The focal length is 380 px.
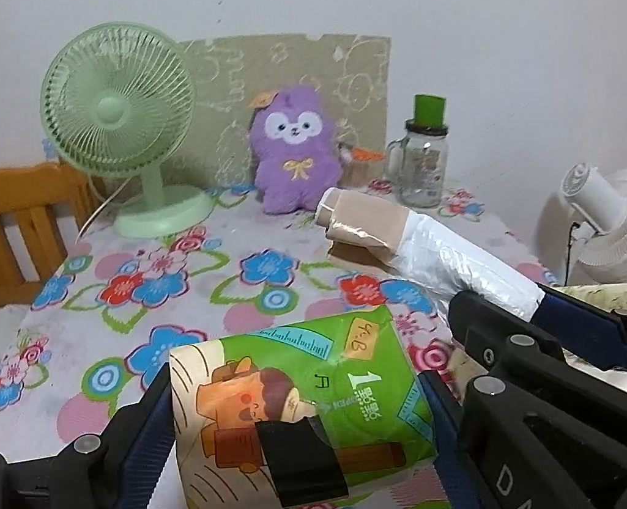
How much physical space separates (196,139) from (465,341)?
647mm

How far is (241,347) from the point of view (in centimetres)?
10.5

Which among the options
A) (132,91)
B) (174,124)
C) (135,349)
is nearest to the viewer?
(135,349)

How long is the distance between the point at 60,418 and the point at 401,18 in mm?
771

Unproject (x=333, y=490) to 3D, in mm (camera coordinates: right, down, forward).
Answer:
(6, 62, 85)

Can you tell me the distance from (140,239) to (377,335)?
511mm

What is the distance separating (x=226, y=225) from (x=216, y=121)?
0.216m

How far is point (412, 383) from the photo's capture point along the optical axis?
10.3 cm

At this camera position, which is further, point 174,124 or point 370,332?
point 174,124

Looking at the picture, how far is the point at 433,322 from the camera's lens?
0.383 metres

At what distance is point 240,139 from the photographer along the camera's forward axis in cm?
67.0

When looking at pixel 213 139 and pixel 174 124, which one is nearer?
pixel 174 124

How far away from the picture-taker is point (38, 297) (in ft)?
1.338

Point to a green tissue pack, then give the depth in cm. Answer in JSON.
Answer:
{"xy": [301, 407], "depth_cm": 9.7}

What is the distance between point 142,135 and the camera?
1.424 feet

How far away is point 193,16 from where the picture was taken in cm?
53.6

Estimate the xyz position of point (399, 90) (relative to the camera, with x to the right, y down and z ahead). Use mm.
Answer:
(164, -312, 654)

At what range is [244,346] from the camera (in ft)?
0.347
